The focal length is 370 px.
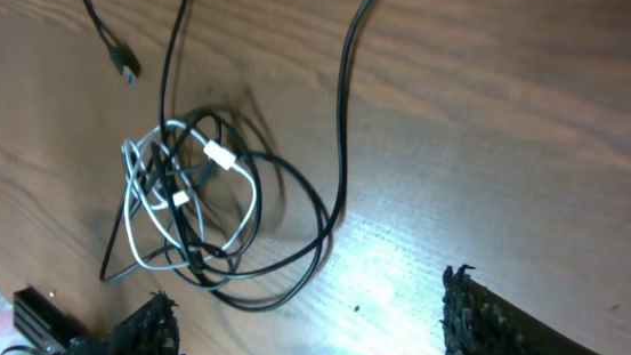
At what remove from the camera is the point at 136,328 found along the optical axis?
2.95 inches

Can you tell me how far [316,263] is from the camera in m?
0.29

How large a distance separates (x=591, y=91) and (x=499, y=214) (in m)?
0.08

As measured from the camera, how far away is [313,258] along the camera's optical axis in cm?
29.6

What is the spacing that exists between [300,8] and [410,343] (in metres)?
0.26

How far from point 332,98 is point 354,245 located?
0.11 metres

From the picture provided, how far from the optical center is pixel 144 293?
0.41 m

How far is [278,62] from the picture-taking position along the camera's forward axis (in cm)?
28.9

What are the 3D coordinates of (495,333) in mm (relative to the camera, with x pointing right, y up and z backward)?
(36, -32, -75)

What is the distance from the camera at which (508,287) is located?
0.23 m

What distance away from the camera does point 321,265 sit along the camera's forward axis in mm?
294

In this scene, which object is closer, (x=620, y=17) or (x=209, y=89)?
(x=620, y=17)

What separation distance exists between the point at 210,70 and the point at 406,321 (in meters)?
0.26

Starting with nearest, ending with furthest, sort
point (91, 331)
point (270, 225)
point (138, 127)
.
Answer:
point (270, 225)
point (138, 127)
point (91, 331)

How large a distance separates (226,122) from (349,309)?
7.15 inches

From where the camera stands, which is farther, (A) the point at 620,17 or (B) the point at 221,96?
(B) the point at 221,96

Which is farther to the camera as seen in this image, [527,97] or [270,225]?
[270,225]

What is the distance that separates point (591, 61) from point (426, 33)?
0.292ft

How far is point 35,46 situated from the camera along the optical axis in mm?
445

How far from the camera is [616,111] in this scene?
19.9 centimetres

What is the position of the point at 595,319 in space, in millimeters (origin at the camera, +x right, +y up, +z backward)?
(159, -80, -214)

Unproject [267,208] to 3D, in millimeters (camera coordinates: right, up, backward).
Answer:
(-41, -26, -311)

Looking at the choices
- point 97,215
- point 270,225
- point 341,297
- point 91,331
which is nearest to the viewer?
point 341,297
